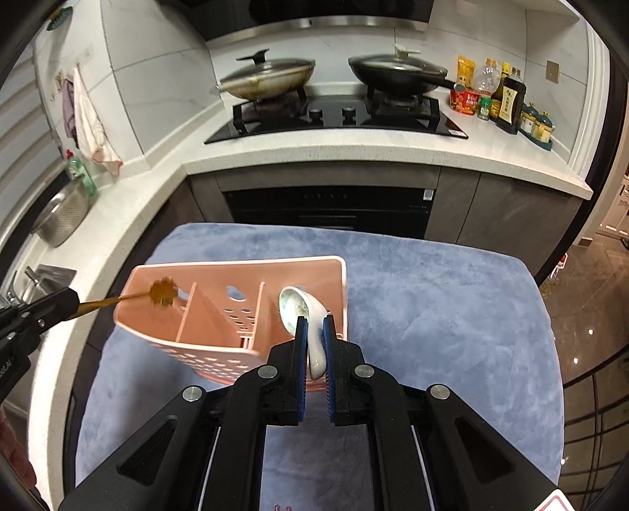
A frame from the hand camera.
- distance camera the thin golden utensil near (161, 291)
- 19.2 centimeters.
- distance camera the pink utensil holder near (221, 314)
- 21.9 centimeters.
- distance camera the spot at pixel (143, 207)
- 43.7 centimeters.
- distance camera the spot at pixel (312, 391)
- 23.2 centimeters.
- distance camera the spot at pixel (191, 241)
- 41.8 centimeters.
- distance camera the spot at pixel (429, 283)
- 30.0 centimeters.
